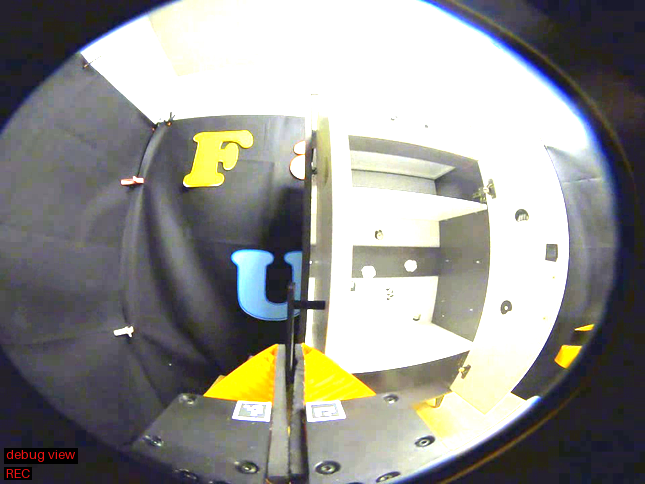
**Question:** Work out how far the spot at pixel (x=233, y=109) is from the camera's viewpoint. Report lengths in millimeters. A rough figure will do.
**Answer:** 840 mm

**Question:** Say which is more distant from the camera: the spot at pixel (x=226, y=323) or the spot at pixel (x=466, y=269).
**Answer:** The spot at pixel (x=226, y=323)

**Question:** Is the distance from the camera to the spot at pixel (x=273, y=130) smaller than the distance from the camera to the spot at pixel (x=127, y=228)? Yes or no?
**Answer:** No

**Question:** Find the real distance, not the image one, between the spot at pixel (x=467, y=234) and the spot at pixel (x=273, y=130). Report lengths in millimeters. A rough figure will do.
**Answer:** 904 mm

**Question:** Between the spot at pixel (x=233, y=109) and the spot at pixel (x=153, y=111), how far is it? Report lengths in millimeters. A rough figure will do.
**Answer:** 564 mm

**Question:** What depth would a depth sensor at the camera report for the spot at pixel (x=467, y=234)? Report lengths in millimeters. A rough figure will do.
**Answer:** 560 mm

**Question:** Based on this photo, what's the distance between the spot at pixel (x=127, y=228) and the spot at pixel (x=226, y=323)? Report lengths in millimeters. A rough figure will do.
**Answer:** 595 mm

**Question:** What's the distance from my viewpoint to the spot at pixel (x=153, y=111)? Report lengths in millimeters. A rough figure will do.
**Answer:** 754 mm

